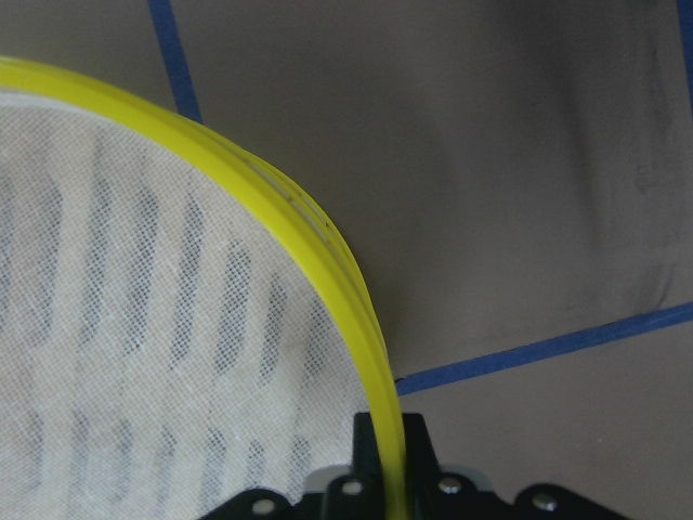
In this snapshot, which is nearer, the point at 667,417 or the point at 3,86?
the point at 3,86

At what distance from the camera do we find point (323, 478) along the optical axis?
128 millimetres

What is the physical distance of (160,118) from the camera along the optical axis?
0.116 m

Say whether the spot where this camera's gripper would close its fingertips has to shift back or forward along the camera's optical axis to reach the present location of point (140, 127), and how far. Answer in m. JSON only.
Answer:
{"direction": "back", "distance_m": 0.046}

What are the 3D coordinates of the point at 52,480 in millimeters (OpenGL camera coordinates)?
(-102, -76, -169)

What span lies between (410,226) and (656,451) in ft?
0.602

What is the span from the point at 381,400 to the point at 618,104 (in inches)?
7.93

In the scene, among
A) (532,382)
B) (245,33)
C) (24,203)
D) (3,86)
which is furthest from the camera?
(532,382)

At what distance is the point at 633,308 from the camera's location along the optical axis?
258 millimetres

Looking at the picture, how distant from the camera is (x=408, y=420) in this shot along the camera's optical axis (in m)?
0.150

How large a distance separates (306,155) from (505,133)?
0.315 feet

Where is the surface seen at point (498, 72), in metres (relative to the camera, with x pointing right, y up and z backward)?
(0.069, 0.088, -0.237)

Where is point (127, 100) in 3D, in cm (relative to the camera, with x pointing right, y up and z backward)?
(-5.2, 3.6, -11.5)

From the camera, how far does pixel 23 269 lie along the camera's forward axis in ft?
0.515

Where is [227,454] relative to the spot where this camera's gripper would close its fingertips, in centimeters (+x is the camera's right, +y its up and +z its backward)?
(-5.1, -0.4, -0.2)

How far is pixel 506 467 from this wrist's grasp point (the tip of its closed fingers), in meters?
0.139

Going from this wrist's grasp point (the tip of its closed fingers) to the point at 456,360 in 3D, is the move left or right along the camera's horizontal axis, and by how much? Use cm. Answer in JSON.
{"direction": "right", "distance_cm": 4.2}

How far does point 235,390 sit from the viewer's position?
16.0cm

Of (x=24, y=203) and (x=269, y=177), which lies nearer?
(x=269, y=177)

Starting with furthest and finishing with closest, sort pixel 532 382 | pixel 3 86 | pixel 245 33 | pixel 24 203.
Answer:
pixel 532 382 > pixel 245 33 > pixel 24 203 > pixel 3 86

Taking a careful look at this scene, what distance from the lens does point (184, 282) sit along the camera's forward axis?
6.15 inches

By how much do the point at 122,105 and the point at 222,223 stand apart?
4.7 cm

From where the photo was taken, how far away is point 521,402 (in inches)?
10.33

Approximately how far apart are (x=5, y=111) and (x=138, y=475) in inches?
4.71

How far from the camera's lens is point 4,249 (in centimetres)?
15.6

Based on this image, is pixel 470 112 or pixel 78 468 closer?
pixel 78 468

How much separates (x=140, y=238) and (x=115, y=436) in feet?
0.216
